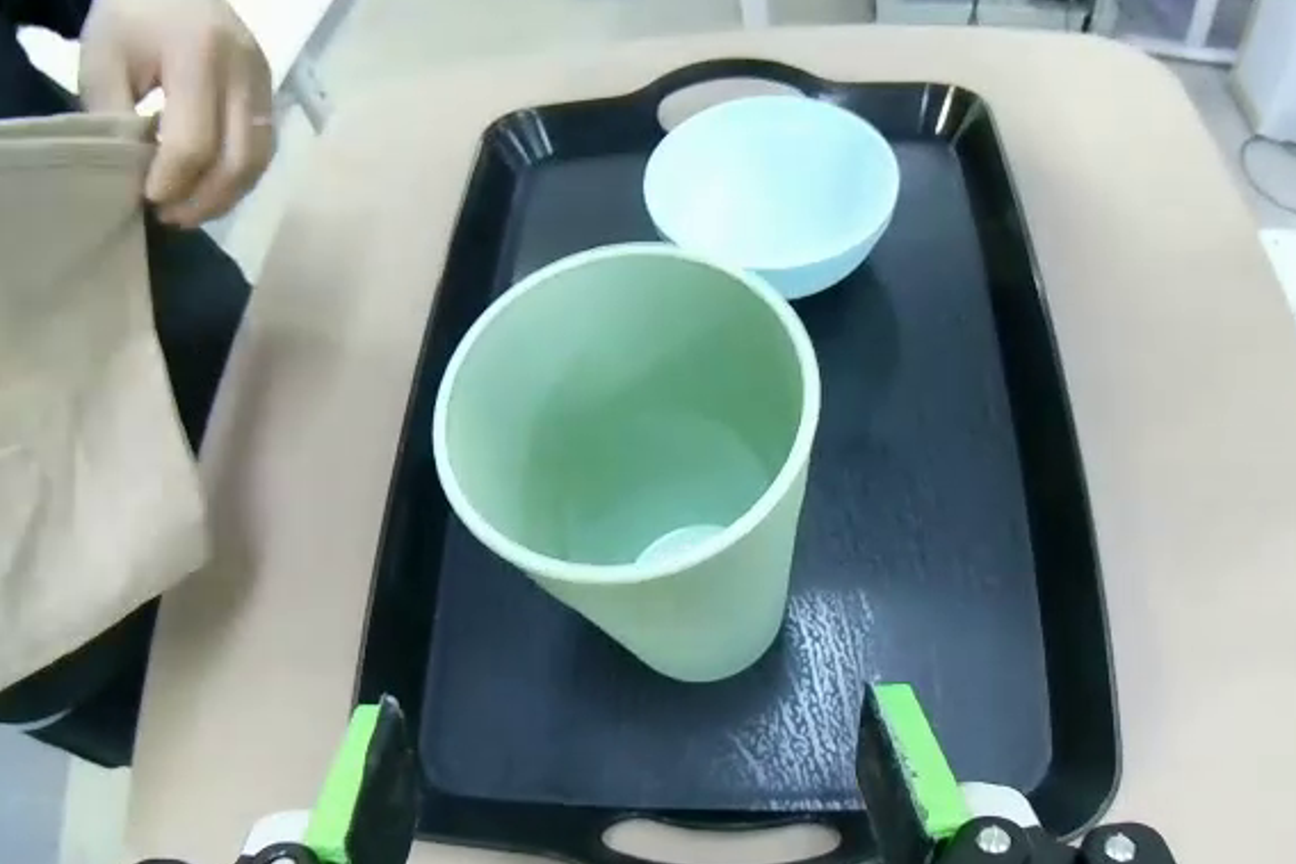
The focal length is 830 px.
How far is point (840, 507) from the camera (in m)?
0.340
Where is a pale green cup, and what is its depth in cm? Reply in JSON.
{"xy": [630, 452], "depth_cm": 27.5}
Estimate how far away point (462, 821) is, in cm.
28.4
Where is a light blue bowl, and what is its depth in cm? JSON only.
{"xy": [774, 190], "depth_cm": 37.7}
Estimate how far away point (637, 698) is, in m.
0.314
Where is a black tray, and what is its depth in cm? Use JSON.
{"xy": [950, 443], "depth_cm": 34.6}
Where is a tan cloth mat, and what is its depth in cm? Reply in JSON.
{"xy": [62, 372], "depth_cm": 25.3}
